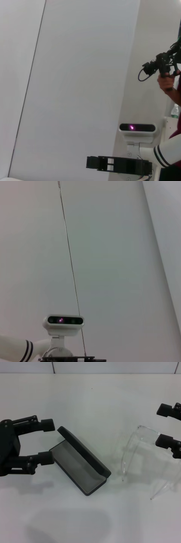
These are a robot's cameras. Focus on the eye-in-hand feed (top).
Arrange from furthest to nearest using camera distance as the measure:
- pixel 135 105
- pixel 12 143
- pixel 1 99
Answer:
pixel 135 105 > pixel 12 143 > pixel 1 99

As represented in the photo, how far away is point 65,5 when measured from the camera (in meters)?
0.95

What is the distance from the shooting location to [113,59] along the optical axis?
3.074ft

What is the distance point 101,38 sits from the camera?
0.94 metres

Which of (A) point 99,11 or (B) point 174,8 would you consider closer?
(A) point 99,11

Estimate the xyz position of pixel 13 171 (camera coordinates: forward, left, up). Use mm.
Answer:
(876, 288, -303)

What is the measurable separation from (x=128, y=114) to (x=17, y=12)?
1.27m

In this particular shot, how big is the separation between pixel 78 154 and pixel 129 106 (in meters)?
0.99

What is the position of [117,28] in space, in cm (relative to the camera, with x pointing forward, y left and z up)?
(95.4, -11.2, 25.8)

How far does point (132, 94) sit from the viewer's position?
1811 millimetres

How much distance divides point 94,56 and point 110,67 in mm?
78

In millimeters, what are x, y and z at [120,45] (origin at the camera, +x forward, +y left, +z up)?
(946, -124, 185)

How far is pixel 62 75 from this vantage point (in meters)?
0.92

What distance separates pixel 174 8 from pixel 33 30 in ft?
5.08

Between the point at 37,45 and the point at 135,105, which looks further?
the point at 135,105

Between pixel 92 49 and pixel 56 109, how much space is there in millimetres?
281

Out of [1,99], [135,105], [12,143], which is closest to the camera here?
[1,99]

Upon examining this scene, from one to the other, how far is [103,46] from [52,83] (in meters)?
0.26

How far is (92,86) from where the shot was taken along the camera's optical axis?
91.8 centimetres

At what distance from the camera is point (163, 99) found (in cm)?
182.1

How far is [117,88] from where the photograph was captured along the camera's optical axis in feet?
3.04

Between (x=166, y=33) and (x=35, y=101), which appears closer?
(x=35, y=101)

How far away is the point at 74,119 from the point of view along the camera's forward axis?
2.962ft
